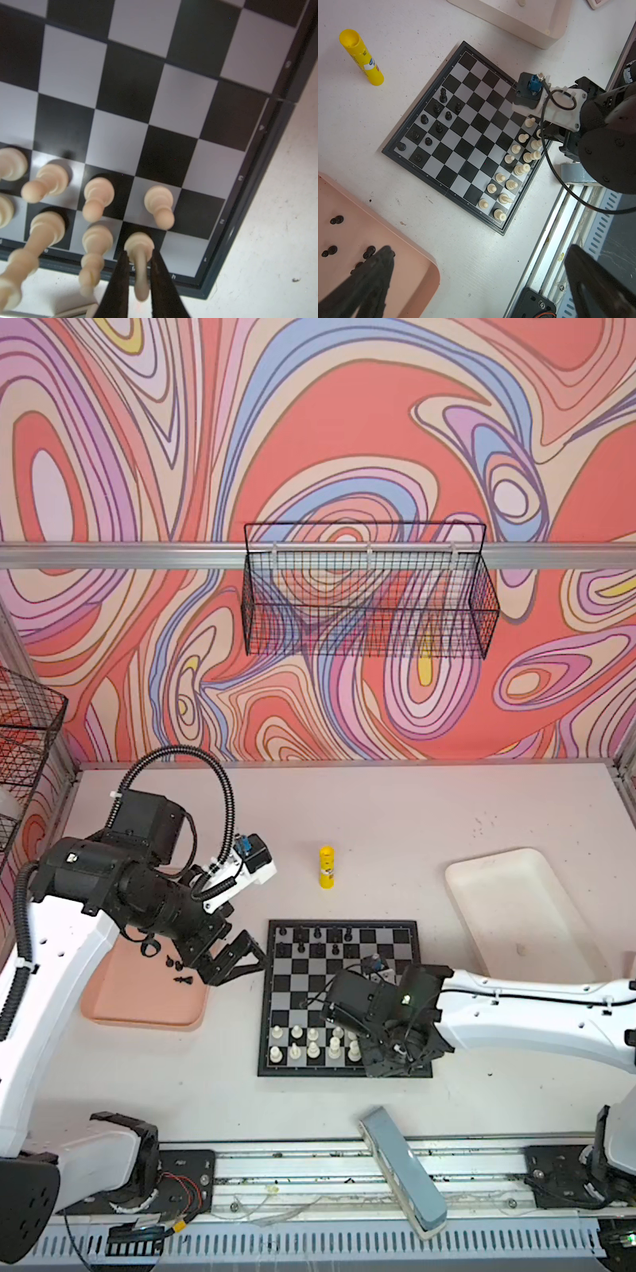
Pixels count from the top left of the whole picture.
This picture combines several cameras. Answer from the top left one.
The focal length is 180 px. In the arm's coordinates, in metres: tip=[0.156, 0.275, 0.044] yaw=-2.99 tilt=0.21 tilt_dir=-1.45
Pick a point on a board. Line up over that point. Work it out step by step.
Board: pixel (113, 82)
Going straight down, the gripper lands at: (136, 260)
Error right in the picture: about -0.010 m
Error up in the picture: about 0.085 m
Picture right, in the arm's axes = (cos(yaw), sin(yaw)) = (cos(-2.99), sin(-2.99)) = (-0.989, -0.151)
Picture up, in the arm's axes = (-sin(yaw), cos(yaw)) = (0.151, -0.989)
Move = error right * picture right + error up * picture up = -0.010 * (-0.989, -0.151) + 0.085 * (0.151, -0.989) = (0.023, -0.083) m
New position = tip + move = (0.156, 0.275) + (0.023, -0.083) = (0.179, 0.192) m
Length of the move = sqrt(0.023^2 + (-0.083)^2) = 0.086 m
Already lined up (within 0.02 m)? 0.086 >= 0.02, so no
